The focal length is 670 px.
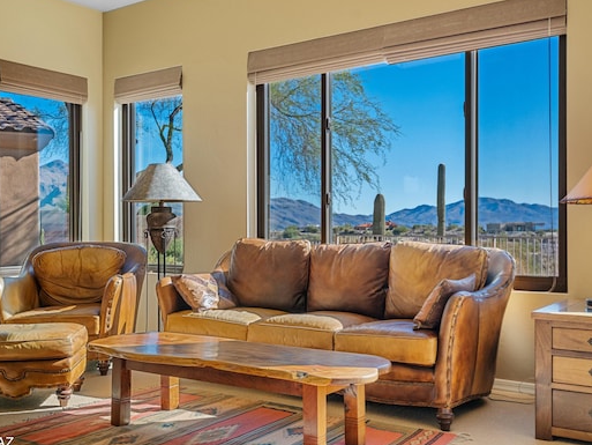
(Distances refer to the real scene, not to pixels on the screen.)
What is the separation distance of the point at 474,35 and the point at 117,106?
3394 millimetres

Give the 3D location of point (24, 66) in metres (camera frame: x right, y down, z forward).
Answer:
(-2.26, -1.30, 5.55)

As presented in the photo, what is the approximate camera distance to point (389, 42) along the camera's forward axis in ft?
14.9

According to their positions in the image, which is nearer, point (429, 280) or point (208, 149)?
point (429, 280)

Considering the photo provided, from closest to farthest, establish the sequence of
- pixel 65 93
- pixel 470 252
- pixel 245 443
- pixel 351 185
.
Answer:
pixel 245 443, pixel 470 252, pixel 351 185, pixel 65 93

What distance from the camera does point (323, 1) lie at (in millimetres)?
4850

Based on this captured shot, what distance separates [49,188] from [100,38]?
1.49 metres

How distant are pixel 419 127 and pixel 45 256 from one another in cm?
282

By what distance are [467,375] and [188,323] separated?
1731mm

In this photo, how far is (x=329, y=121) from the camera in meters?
4.98

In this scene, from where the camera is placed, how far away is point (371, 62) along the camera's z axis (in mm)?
4668

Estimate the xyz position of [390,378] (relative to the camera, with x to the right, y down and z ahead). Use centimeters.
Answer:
(49, 81, 350)

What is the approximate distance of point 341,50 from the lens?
475 cm

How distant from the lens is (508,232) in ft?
13.9

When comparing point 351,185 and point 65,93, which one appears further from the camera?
point 65,93

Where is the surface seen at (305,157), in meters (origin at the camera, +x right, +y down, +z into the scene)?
(0.07, -0.49, 5.13)

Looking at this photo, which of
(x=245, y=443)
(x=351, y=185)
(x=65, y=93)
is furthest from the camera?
(x=65, y=93)

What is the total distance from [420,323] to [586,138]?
1481mm

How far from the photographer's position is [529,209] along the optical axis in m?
4.17

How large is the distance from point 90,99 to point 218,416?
12.0ft

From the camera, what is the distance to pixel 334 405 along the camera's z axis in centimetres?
382

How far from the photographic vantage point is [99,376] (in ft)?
14.8
